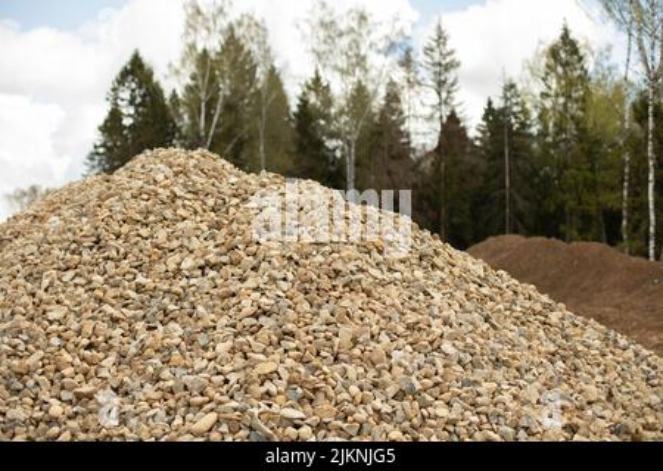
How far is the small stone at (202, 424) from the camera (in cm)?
487.9
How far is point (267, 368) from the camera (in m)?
5.297
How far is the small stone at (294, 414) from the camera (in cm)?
496.5
